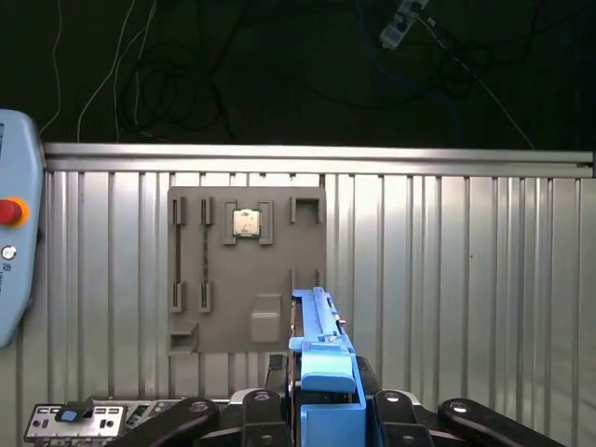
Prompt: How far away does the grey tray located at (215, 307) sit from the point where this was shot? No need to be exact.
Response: Looks like 48 cm.

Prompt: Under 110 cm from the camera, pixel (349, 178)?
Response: yes

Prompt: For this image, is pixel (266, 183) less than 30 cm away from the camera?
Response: no

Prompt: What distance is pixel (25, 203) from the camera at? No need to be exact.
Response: 44 cm or so.

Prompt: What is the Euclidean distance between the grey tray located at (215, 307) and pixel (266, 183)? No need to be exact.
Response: Approximately 18 cm.

